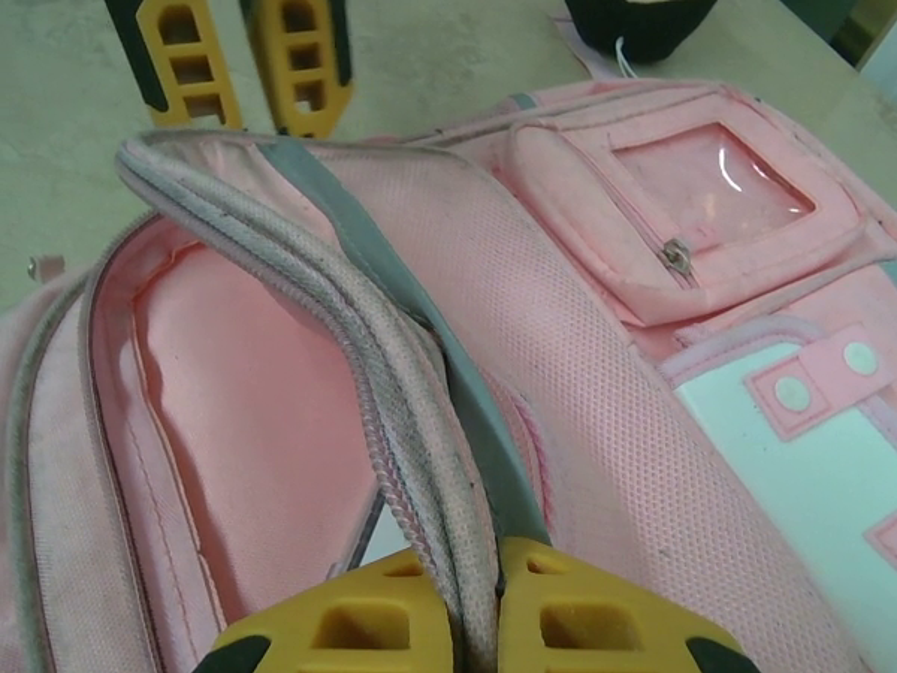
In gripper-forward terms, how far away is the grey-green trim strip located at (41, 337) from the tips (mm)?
86mm.
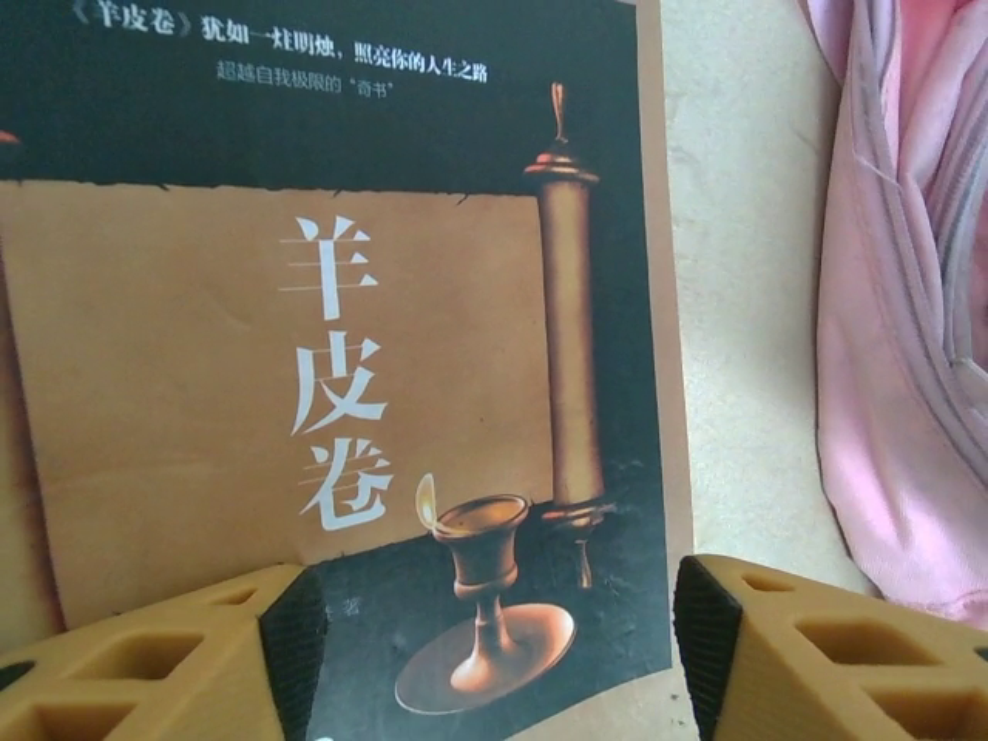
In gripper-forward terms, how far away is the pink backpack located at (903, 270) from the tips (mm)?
98mm.
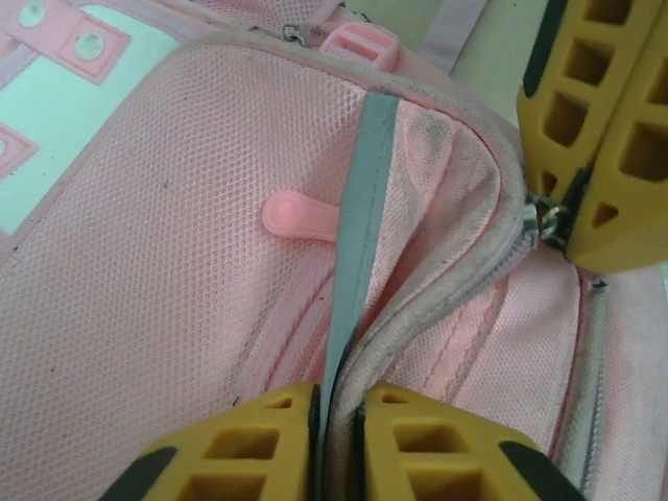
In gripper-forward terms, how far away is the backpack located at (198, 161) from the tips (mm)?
46mm.
